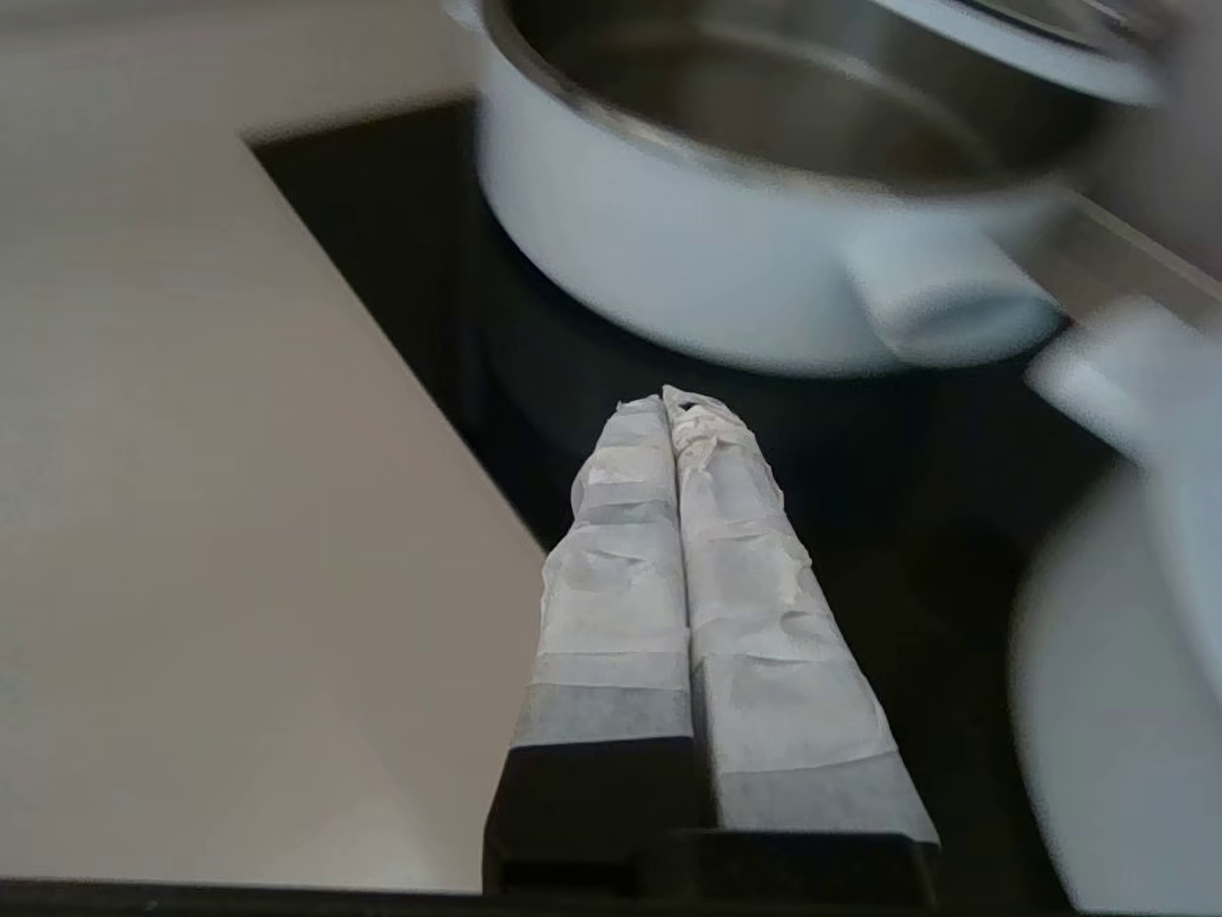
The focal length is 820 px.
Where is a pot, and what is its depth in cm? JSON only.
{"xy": [779, 170], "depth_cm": 32.9}
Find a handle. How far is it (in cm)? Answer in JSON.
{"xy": [960, 310], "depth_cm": 33.6}
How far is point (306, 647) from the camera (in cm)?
28.6
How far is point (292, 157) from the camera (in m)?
0.48
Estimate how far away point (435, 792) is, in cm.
25.9
